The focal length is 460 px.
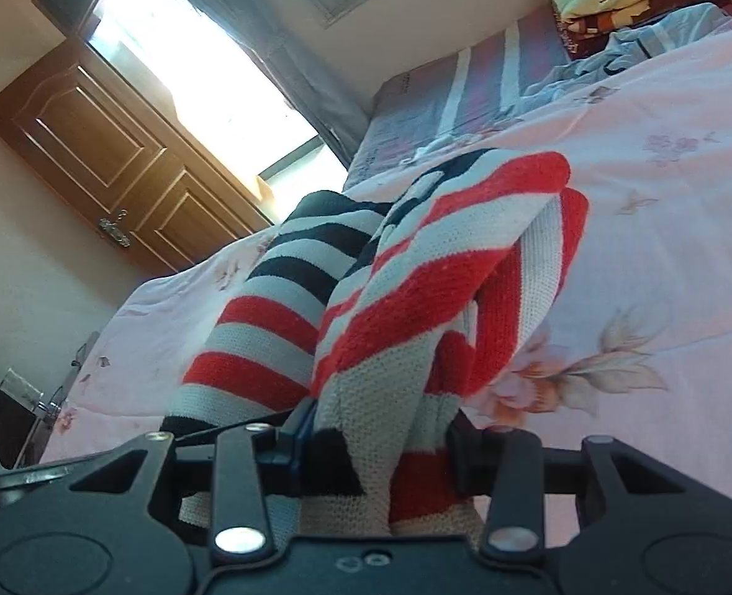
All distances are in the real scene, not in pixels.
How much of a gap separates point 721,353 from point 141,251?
2.442 metres

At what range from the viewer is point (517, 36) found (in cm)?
135.2

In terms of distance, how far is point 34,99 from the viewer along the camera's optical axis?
5.802 ft

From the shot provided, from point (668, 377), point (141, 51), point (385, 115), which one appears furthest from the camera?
point (141, 51)

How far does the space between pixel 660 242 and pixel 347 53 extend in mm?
1916

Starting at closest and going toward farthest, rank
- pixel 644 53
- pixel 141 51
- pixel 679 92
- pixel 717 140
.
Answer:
pixel 717 140
pixel 679 92
pixel 644 53
pixel 141 51

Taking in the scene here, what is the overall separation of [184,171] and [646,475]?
2.703 metres

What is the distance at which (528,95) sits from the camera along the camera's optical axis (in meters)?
0.935

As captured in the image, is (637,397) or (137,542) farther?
(637,397)

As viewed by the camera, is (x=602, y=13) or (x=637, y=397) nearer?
(x=637, y=397)

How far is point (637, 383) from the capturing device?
193 mm

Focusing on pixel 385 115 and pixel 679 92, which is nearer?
pixel 679 92

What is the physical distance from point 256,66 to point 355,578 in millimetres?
2266

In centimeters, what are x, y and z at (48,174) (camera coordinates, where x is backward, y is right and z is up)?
(-184.0, -158.2, 60.6)

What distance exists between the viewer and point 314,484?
9.9 cm

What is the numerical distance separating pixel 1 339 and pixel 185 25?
2.113m

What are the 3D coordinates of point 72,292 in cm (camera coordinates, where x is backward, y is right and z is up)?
(-197.8, -146.5, 2.8)

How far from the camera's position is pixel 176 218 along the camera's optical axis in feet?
7.730

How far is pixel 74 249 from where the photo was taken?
6.604 ft

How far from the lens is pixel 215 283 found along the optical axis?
0.696 metres

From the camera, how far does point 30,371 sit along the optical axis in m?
1.719

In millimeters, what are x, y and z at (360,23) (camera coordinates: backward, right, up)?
(-1693, -32, 1142)

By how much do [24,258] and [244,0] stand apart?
156.7 centimetres
